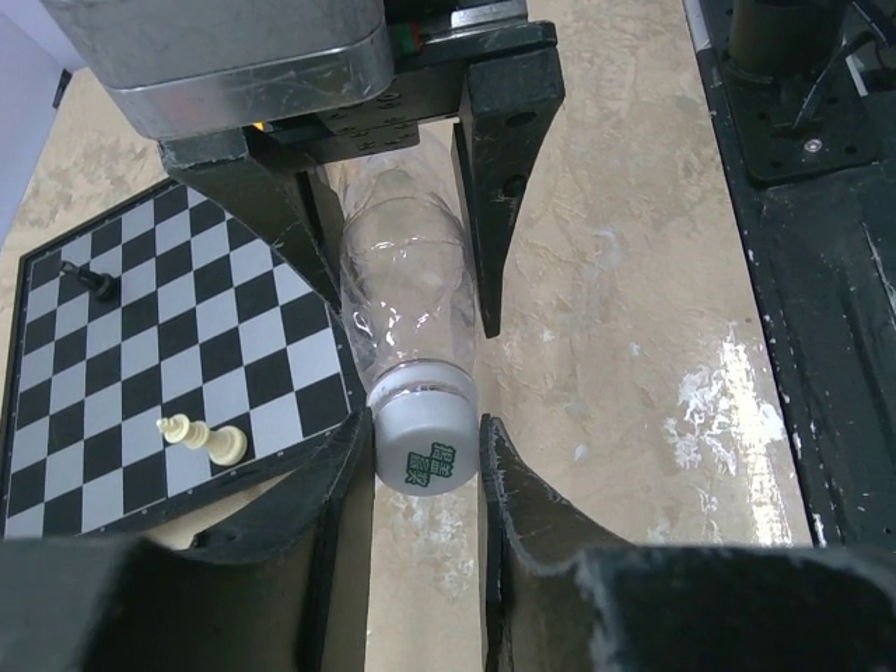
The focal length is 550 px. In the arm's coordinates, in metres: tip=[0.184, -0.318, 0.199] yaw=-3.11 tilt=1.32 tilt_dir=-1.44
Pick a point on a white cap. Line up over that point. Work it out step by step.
White cap: pixel (427, 427)
Spot straight below the gripper: (426, 430)
Error right in the picture ≈ 0.005 m
Error up in the picture ≈ -0.002 m
Picture right, in the arm's axes = (cos(yaw), sin(yaw)) = (cos(-3.11), sin(-3.11)) = (-1.000, -0.032)
Picture up, in the arm's axes = (-sin(yaw), cos(yaw)) = (0.032, -1.000)
Move = error right · picture right + error up · picture up = 0.005 · (-1.000, -0.032) + (-0.002) · (0.032, -1.000) = (-0.005, 0.002) m
New position = tip + move = (0.184, -0.318) + (-0.005, 0.002) = (0.179, -0.316) m
Distance to move = √((-0.005)² + 0.002²) = 0.005 m
Lined up to begin with (within 0.02 m)? 0.005 < 0.02, so yes
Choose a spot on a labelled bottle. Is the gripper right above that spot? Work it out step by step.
Labelled bottle: pixel (409, 293)
Spot straight below the gripper: (426, 430)
Error right in the picture ≈ -0.005 m
Error up in the picture ≈ 0.042 m
Picture right, in the arm's axes = (cos(yaw), sin(yaw)) = (cos(-3.11), sin(-3.11)) = (-1.000, -0.032)
Picture up, in the arm's axes = (-sin(yaw), cos(yaw)) = (0.032, -1.000)
Move = error right · picture right + error up · picture up = -0.005 · (-1.000, -0.032) + 0.042 · (0.032, -1.000) = (0.006, -0.042) m
New position = tip + move = (0.184, -0.318) + (0.006, -0.042) = (0.190, -0.360) m
Distance to move = √(0.006² + (-0.042)²) = 0.042 m
Lined up (within 0.02 m)? 0.042 ≥ 0.02, so no
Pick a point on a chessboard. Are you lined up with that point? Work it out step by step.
Chessboard: pixel (213, 335)
Spot straight below the gripper: (426, 430)
Error right in the picture ≈ -0.237 m
Error up in the picture ≈ 0.140 m
Picture right, in the arm's axes = (cos(yaw), sin(yaw)) = (cos(-3.11), sin(-3.11)) = (-1.000, -0.032)
Picture up, in the arm's axes = (-sin(yaw), cos(yaw)) = (0.032, -1.000)
Move = error right · picture right + error up · picture up = -0.237 · (-1.000, -0.032) + 0.140 · (0.032, -1.000) = (0.241, -0.132) m
New position = tip + move = (0.184, -0.318) + (0.241, -0.132) = (0.425, -0.450) m
Distance to move = √(0.241² + (-0.132)²) = 0.275 m
Lined up (within 0.02 m)? 0.275 ≥ 0.02, so no
